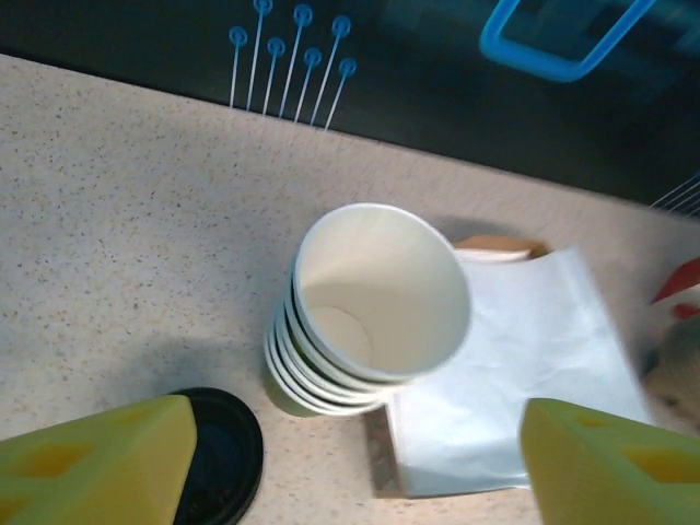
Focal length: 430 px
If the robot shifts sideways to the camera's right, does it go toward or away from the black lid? Away from.
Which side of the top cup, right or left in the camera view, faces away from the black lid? Right.
